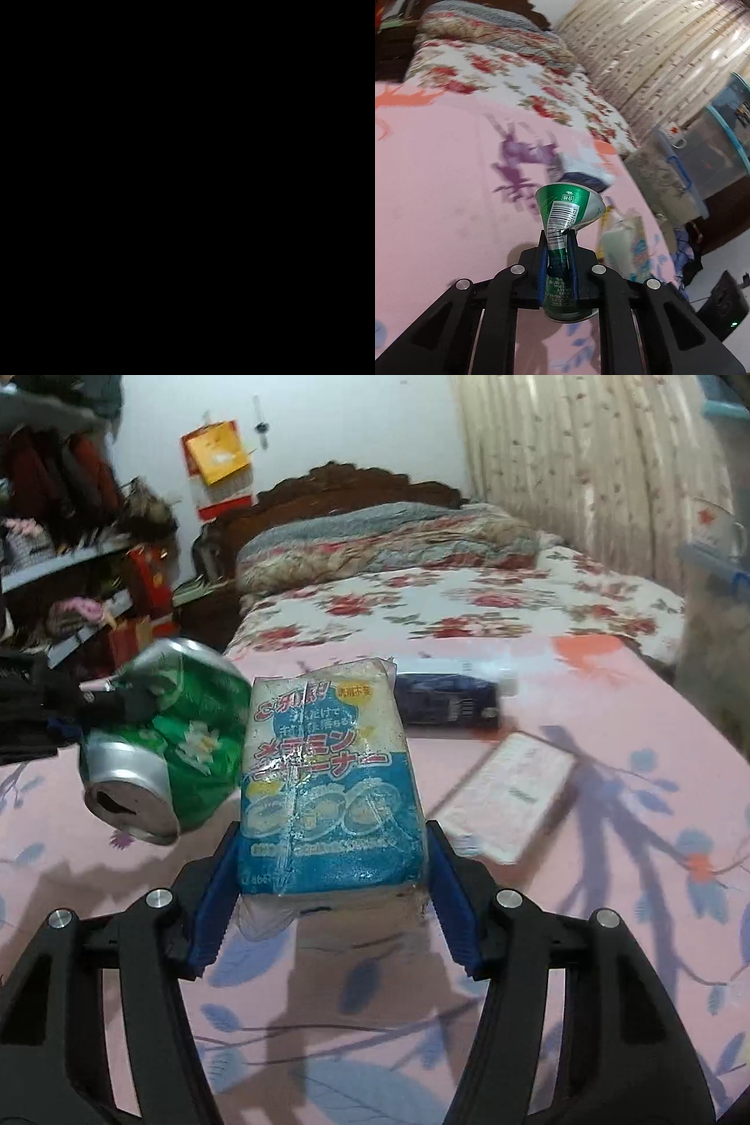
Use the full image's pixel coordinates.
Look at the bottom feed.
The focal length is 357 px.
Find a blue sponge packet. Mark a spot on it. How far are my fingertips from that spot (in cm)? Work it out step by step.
Where the fingertips would meet: at (335, 844), depth ≈ 12.9 cm
Blue sponge packet: at (327, 779), depth ≈ 10.6 cm
Forward = object depth - fingertip depth = 10.6 - 12.9 = -2.3 cm
Right of the fingertips ≈ -0.3 cm
Down from the fingertips ≈ -2.6 cm
Total distance = √(forward² + right² + down²) = √((-2.3)² + (-0.3)² + (-2.6)²) = 3.5 cm
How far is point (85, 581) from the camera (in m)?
1.384
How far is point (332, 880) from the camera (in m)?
0.089
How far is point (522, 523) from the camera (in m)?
1.173
